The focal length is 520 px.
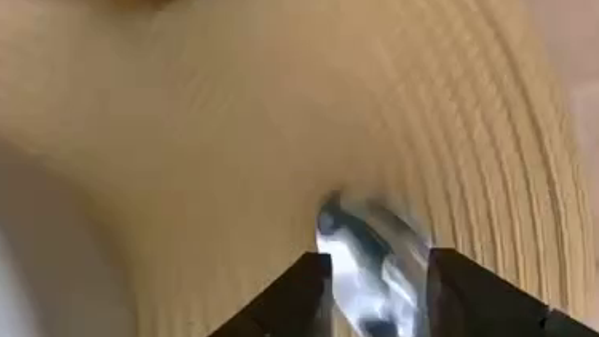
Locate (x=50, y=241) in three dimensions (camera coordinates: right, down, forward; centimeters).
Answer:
(-7.6, 2.3, 16.3)

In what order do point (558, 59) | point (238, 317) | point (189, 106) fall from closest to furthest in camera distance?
point (238, 317)
point (558, 59)
point (189, 106)

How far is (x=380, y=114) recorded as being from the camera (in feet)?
0.452

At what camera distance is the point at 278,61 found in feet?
0.466

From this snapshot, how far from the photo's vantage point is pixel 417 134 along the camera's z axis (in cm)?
13.6

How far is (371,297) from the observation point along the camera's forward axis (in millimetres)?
140

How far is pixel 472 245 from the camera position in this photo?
13.6cm

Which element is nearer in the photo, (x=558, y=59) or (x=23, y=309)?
(x=558, y=59)

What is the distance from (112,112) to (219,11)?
0.043m

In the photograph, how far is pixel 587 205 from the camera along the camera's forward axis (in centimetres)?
13.0

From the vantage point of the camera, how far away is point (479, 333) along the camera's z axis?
7.3 centimetres

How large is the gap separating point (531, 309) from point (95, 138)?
0.423 feet

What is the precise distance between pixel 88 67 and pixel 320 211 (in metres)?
0.079

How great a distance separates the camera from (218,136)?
148mm

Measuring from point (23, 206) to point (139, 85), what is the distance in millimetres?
54

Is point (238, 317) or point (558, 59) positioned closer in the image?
point (238, 317)

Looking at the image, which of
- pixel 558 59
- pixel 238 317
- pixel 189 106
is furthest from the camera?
pixel 189 106

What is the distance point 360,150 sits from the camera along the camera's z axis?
0.458 ft

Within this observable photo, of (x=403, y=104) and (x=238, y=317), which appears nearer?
(x=238, y=317)

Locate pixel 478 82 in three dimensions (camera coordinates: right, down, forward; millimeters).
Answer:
(47, -23, 133)

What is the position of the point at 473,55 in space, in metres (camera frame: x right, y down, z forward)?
(0.046, -0.030, 0.132)

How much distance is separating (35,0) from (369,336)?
0.449ft

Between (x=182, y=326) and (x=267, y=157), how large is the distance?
0.190 feet
